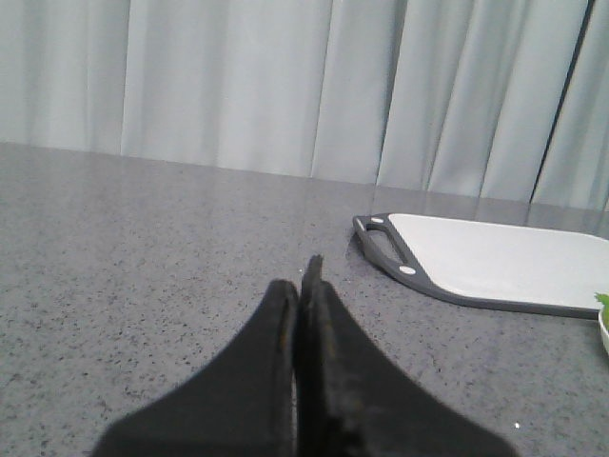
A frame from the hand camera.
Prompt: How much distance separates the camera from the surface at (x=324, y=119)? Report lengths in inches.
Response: Approximately 30.4 inches.

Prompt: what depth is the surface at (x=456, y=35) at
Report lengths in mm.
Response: Approximately 747 millimeters.

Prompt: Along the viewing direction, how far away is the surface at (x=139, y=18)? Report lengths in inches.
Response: Approximately 28.1 inches.

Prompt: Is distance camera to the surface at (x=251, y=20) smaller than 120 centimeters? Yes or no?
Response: Yes.

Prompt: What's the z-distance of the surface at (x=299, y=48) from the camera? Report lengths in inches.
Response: Approximately 29.0 inches.

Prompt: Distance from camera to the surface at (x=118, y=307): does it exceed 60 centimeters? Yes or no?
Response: No.

